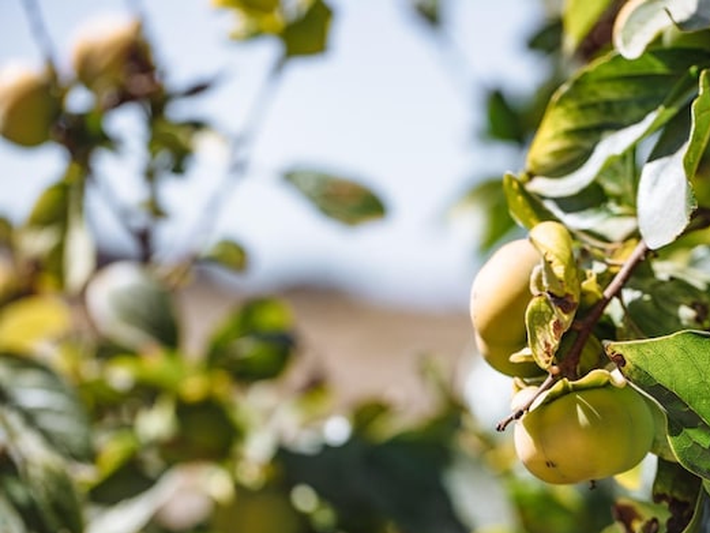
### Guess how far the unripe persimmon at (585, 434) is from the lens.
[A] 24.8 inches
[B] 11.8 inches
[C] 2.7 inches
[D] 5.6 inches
A

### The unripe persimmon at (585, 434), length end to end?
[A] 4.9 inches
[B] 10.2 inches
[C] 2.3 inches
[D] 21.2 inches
C

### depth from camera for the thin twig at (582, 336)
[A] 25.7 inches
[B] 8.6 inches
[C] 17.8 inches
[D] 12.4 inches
A

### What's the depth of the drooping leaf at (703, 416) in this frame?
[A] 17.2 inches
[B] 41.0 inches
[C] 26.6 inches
C

